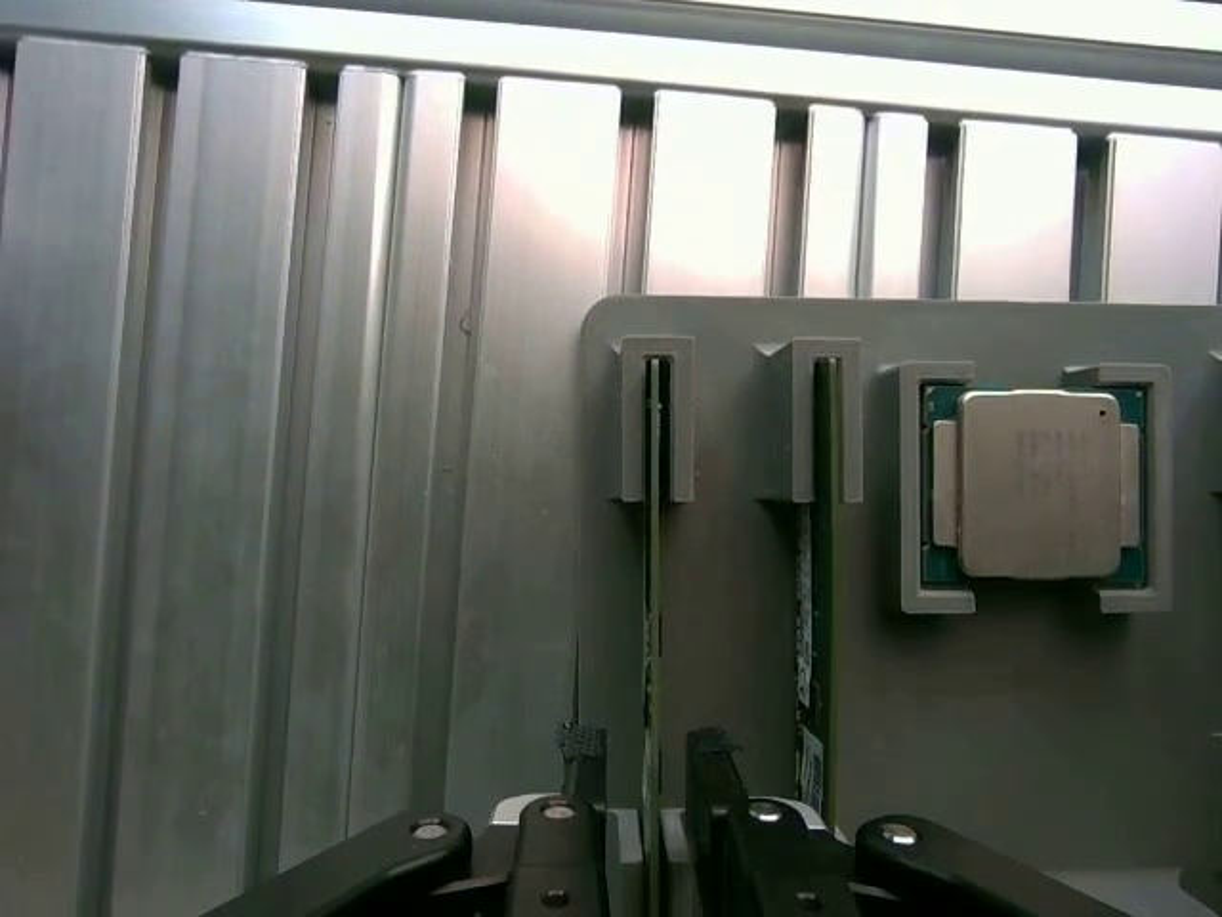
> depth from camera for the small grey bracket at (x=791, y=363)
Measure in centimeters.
16.2cm
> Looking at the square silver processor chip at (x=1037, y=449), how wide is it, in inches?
1.5in
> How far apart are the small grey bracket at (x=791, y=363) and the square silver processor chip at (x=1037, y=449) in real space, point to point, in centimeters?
6.2cm
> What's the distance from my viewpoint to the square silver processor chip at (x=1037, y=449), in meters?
0.170m
